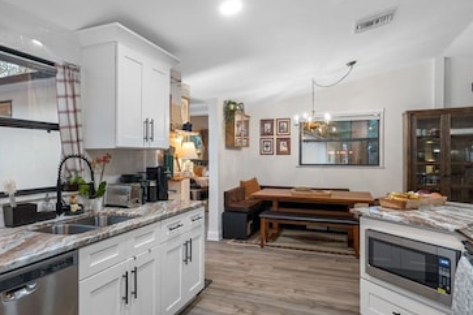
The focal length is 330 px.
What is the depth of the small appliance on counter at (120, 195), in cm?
290.0
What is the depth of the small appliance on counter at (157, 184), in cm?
325.2
